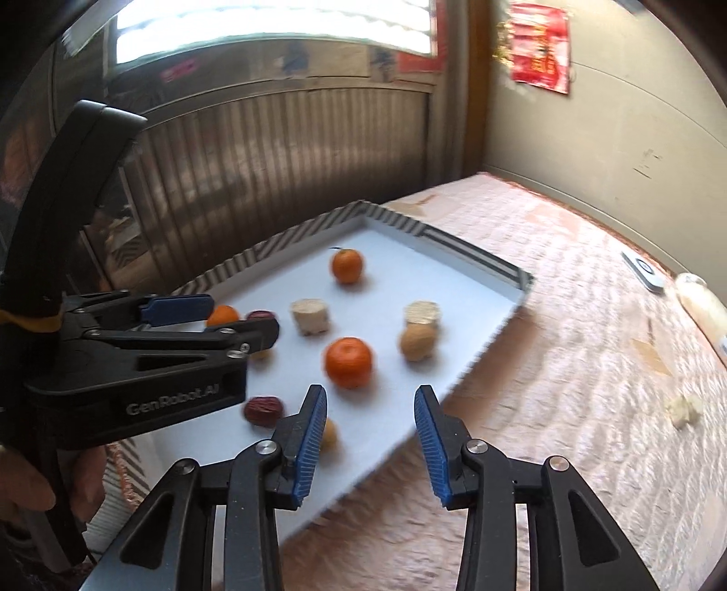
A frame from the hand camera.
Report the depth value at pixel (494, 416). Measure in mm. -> Approximately 168 mm
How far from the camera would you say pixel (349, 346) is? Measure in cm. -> Approximately 17.7 cm
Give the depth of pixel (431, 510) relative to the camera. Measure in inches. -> Approximately 5.1 in
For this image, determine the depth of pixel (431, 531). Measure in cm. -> Approximately 12.1 cm
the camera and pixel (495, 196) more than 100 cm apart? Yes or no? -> No
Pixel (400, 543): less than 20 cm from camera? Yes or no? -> Yes
